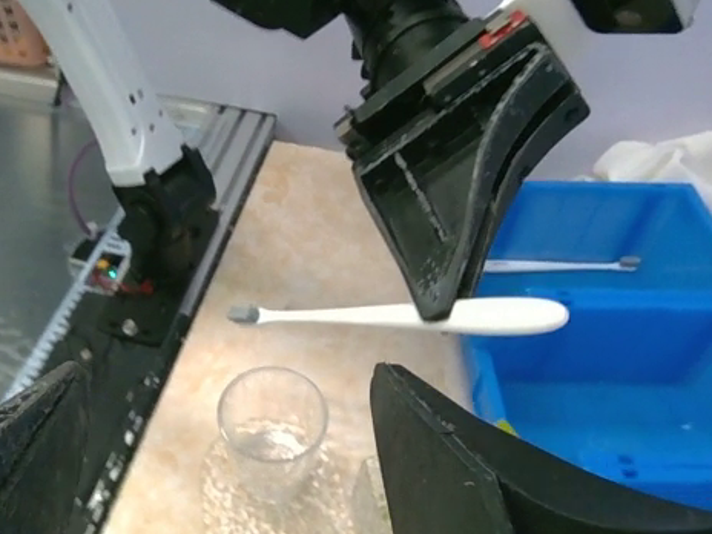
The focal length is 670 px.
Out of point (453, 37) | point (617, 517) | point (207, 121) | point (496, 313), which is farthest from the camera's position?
point (207, 121)

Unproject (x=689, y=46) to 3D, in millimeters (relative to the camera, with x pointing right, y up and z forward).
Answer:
(349, 233, 768)

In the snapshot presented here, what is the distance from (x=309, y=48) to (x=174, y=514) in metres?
0.57

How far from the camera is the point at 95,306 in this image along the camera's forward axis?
646 mm

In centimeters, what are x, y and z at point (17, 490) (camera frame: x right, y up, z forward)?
(-5.0, -3.3, 9.1)

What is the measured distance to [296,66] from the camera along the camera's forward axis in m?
0.86

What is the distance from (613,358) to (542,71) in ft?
1.35

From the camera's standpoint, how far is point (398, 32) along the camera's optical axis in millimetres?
334

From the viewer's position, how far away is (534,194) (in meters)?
0.69

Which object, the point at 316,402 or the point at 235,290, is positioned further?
the point at 235,290

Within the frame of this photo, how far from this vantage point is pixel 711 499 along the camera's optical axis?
1.655 feet

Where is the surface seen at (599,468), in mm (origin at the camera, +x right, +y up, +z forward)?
(163, -138, 478)

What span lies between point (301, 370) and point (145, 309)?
0.558 ft

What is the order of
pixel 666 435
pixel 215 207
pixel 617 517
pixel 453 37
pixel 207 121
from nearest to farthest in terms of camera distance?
pixel 617 517 → pixel 453 37 → pixel 666 435 → pixel 215 207 → pixel 207 121

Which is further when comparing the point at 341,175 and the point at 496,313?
the point at 341,175

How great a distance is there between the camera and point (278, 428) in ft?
1.89

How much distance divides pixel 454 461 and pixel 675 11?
25.2cm

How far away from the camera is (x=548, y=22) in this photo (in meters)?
0.30

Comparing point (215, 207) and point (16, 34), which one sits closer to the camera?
point (215, 207)

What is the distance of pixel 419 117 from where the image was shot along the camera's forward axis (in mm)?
311

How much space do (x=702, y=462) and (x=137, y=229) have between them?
48.7cm

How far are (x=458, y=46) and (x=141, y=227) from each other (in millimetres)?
394

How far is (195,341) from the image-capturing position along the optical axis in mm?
640
